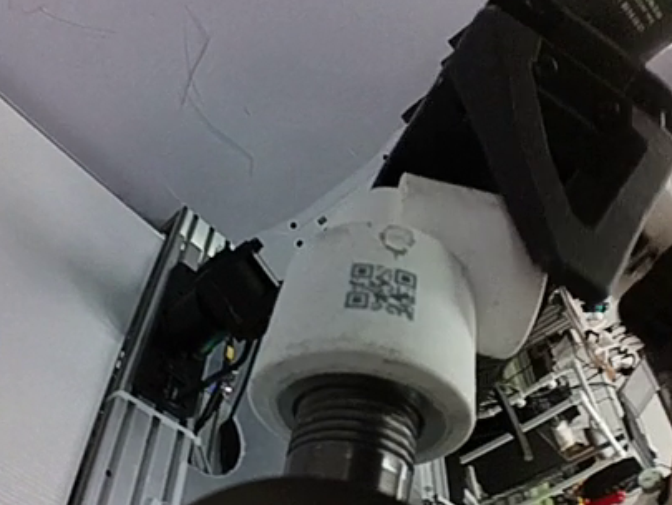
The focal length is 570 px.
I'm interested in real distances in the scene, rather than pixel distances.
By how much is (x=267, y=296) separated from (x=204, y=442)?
170 millimetres

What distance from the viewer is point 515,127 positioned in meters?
0.11

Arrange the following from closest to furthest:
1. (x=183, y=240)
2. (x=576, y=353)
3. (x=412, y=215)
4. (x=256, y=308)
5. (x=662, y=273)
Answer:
1. (x=412, y=215)
2. (x=662, y=273)
3. (x=256, y=308)
4. (x=183, y=240)
5. (x=576, y=353)

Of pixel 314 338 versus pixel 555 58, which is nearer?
pixel 314 338

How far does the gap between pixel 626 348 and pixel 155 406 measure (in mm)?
2623

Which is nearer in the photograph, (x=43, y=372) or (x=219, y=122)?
(x=43, y=372)

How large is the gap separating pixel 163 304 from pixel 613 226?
554mm

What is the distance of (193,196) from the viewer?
70.6 cm

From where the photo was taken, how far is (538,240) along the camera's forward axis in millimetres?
92

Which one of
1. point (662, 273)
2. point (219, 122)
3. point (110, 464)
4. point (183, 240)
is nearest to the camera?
point (662, 273)

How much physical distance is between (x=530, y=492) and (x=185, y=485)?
254.8 cm

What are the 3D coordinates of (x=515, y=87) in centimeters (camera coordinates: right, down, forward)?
(3.8, -3.5, 11.2)

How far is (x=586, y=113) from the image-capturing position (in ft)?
0.44

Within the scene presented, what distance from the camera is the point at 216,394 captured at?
22.50 inches

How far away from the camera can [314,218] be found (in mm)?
522

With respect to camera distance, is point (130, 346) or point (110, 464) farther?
point (130, 346)

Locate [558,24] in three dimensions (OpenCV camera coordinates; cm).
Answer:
(6.3, -6.4, 14.2)

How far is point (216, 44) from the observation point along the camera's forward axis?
23.14 inches

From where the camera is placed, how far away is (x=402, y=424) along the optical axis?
0.08m

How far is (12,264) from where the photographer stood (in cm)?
47.4

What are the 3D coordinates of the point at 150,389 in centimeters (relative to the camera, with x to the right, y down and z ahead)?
(-17.9, 13.3, 51.6)

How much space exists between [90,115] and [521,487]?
2667 mm

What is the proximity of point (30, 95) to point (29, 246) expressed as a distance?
0.22 meters
